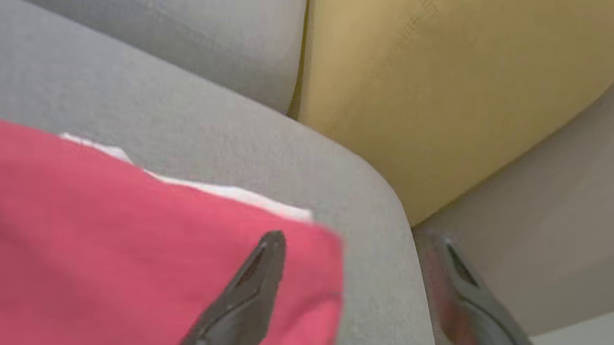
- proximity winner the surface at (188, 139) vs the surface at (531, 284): the surface at (188, 139)
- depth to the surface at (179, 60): 44 cm
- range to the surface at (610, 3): 36 cm
